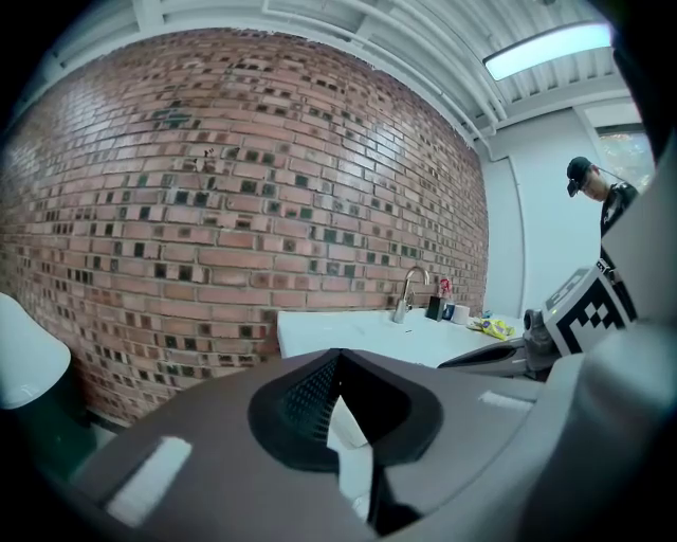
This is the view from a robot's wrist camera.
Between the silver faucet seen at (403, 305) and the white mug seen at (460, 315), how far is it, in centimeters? About 38.7 centimeters apart.
